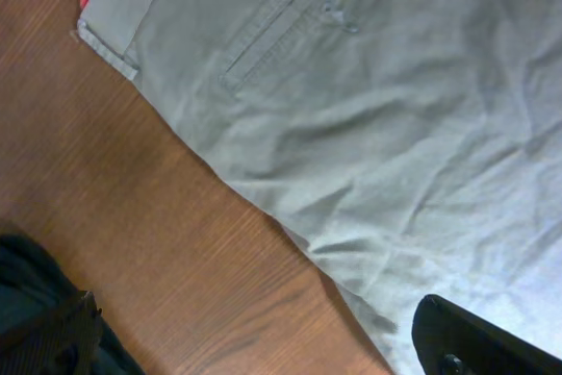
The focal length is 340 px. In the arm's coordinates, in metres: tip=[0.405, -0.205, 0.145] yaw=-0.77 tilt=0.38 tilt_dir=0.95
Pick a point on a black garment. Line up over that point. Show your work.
Black garment: at (15, 284)
Where the gripper would land: (269, 223)
Gap right in the picture ≈ -0.201 m
Gap up in the picture ≈ -0.053 m
Picture right, in the arm's axes = (cos(yaw), sin(yaw)) = (cos(-0.77), sin(-0.77)) = (0.718, -0.696)
Picture up, in the arm's axes = (-sin(yaw), cos(yaw)) = (0.696, 0.718)
Move = gap right · picture right + gap up · picture up = -0.201 · (0.718, -0.696) + (-0.053) · (0.696, 0.718) = (-0.181, 0.102) m
New position = tip + move = (0.405, -0.205) + (-0.181, 0.102) = (0.224, -0.103) m
Length of the move = √((-0.181)² + 0.102²) = 0.208 m
Lined up before the move (within 0.02 m)? 0.208 ≥ 0.02, so no
